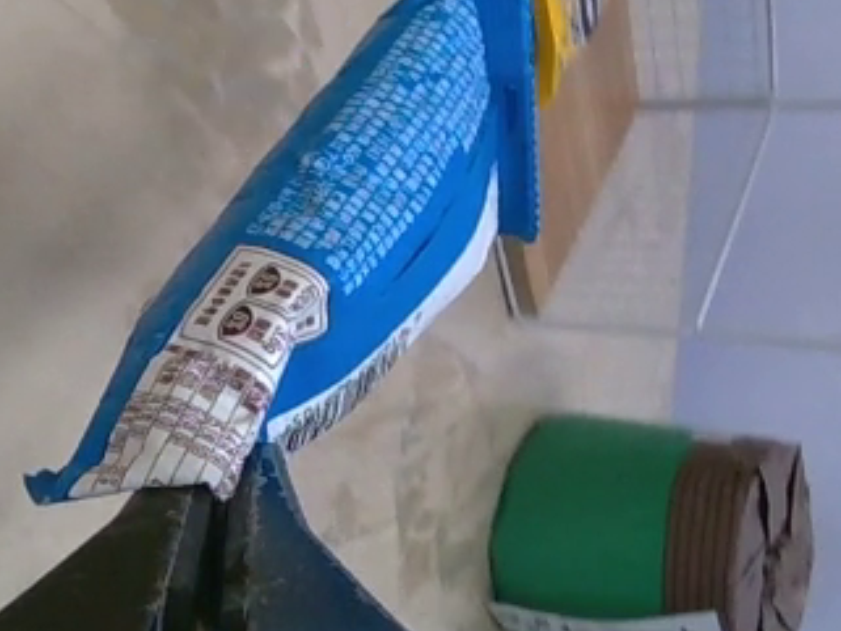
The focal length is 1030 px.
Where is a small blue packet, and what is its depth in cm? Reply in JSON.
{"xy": [368, 218], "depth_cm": 14.8}
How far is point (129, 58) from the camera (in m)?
0.244
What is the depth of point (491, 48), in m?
0.181
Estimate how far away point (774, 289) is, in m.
0.754
